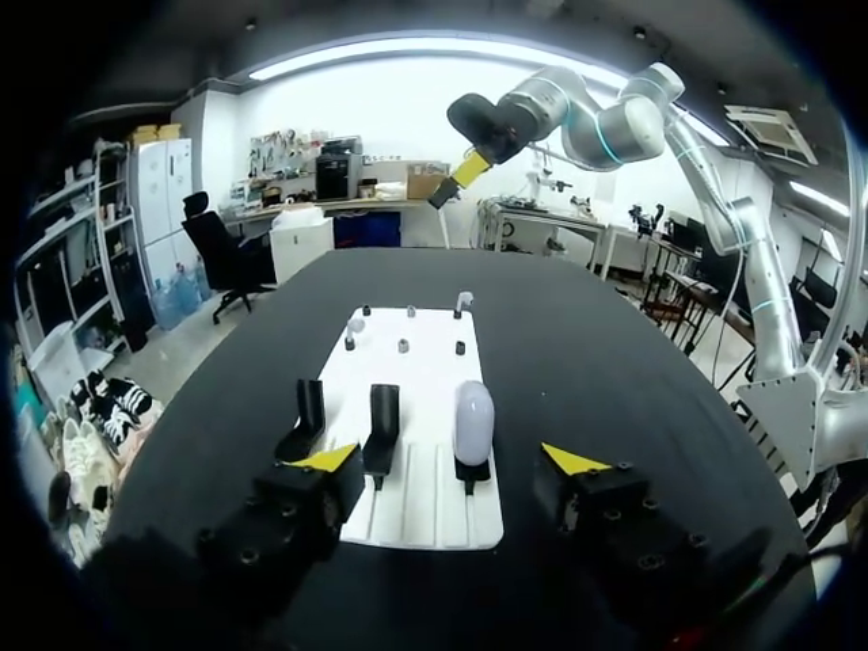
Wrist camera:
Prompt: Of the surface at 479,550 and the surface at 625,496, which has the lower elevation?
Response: surface at 479,550

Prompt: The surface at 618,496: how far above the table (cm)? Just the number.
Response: 11.9

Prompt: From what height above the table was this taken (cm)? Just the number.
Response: 18.5

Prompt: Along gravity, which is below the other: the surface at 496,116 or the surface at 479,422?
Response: surface at 479,422

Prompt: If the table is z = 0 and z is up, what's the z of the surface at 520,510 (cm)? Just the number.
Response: 0.0

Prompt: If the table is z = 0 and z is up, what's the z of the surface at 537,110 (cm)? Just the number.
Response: 30.9

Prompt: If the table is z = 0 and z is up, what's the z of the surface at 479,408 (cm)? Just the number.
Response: 6.8

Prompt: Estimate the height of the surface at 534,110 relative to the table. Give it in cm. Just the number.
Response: 30.7

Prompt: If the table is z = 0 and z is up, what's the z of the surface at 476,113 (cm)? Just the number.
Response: 27.8

